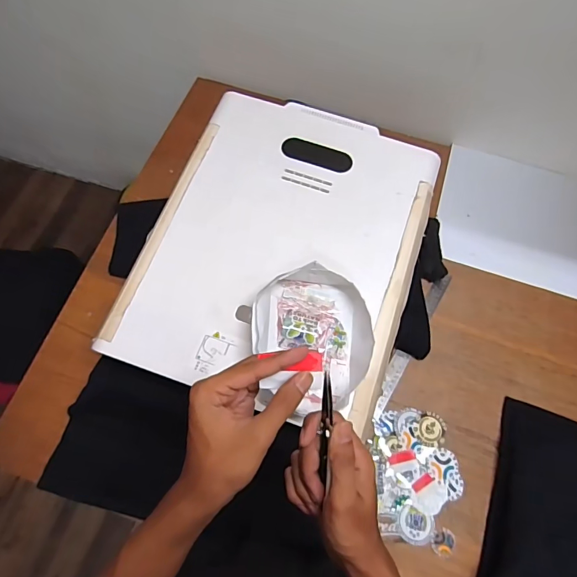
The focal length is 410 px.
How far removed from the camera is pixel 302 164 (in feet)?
2.28

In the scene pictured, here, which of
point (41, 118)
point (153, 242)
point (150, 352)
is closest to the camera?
point (150, 352)

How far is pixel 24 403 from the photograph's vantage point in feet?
2.25

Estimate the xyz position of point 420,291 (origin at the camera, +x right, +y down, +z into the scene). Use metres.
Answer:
(0.253, 0.006, 0.789)

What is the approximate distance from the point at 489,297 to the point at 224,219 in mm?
536

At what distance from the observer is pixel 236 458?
1.057 feet

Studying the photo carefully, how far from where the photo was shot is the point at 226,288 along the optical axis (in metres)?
0.62

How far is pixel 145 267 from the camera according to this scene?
24.63 inches

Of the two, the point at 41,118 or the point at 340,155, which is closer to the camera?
the point at 340,155

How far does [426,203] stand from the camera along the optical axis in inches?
26.74

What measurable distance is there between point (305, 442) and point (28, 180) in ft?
6.52

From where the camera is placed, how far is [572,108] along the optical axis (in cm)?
94.5

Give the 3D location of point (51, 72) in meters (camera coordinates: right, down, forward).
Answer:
(-0.954, -0.869, 1.662)

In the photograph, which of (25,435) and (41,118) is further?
(41,118)

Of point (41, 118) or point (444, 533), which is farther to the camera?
point (41, 118)

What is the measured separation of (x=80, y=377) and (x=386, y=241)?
57.1 centimetres

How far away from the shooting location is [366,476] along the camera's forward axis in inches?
14.08

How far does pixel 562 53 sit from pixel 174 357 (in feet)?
3.41

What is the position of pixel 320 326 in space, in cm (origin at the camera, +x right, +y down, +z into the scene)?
(4.5, 5.4, 58.5)

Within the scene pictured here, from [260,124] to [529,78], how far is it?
2.318 feet

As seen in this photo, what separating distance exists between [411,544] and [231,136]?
72.8cm

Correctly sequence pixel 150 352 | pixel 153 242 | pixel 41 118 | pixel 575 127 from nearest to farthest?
pixel 150 352 → pixel 153 242 → pixel 575 127 → pixel 41 118

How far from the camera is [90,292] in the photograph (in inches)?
30.37
